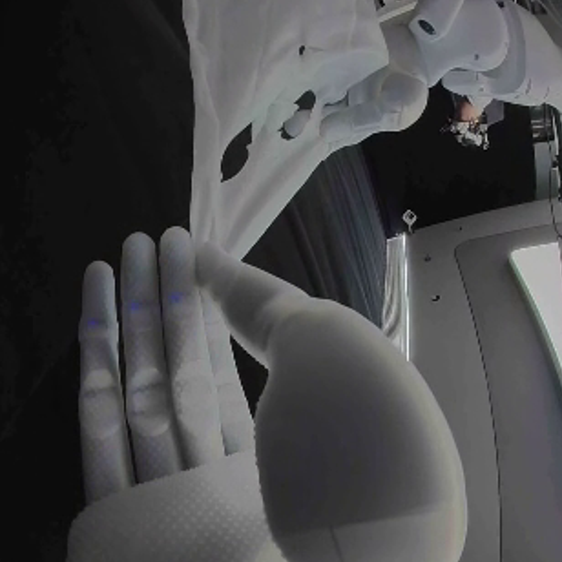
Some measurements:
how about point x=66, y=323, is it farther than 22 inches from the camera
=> no
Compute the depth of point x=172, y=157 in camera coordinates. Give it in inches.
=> I'd say 18.5 inches.
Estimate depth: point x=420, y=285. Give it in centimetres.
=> I'd say 202.1 centimetres.
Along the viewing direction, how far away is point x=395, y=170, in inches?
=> Looks like 95.7 inches.
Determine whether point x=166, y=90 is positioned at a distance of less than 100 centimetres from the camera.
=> yes
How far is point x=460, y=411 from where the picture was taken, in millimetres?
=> Around 1119 millimetres.
